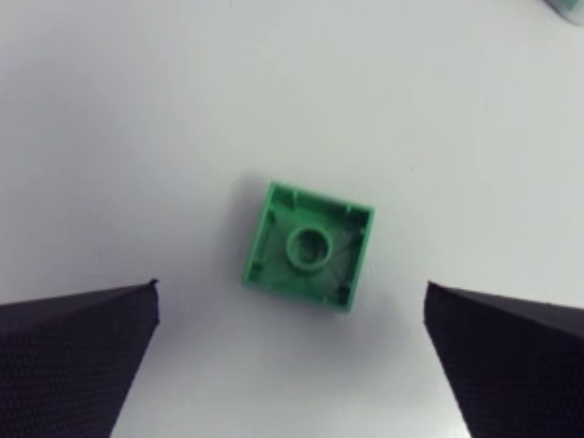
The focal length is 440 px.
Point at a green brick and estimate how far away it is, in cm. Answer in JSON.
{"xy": [311, 234], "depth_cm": 12.8}
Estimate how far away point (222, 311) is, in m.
0.139
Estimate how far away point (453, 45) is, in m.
0.170
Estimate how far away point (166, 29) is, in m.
0.172
